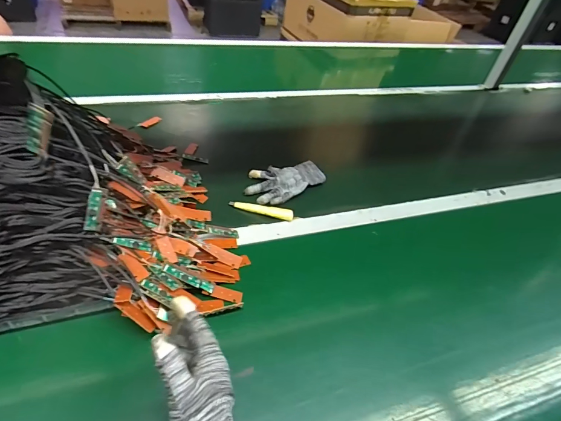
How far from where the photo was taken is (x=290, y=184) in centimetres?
75.7

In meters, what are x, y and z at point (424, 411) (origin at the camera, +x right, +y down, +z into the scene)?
(0.185, 0.260, 0.477)

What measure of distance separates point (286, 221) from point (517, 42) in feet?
4.08

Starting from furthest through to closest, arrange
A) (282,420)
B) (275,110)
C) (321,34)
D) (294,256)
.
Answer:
(321,34)
(275,110)
(294,256)
(282,420)

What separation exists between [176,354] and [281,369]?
0.682ft

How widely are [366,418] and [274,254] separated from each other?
0.29 m

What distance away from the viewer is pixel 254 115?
1.08m

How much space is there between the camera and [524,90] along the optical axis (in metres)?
1.51

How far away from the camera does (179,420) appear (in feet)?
1.03

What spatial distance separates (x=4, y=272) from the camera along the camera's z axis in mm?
446

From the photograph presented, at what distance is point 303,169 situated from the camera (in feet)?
2.61

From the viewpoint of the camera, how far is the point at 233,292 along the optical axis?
551 millimetres

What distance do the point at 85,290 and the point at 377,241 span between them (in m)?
0.51

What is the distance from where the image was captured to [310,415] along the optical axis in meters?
0.45

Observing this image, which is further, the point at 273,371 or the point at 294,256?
the point at 294,256

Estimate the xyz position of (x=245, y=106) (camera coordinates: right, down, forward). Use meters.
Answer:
(-0.107, -0.309, 1.066)

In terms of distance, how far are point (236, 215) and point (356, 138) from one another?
4.154 feet

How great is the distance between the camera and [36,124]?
380mm

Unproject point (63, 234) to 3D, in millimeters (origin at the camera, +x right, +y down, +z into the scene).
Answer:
(-290, 33, 467)

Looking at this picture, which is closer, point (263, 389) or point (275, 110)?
point (263, 389)

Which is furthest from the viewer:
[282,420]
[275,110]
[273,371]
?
[275,110]

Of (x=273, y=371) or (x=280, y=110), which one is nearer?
(x=273, y=371)

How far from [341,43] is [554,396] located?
1.66 meters
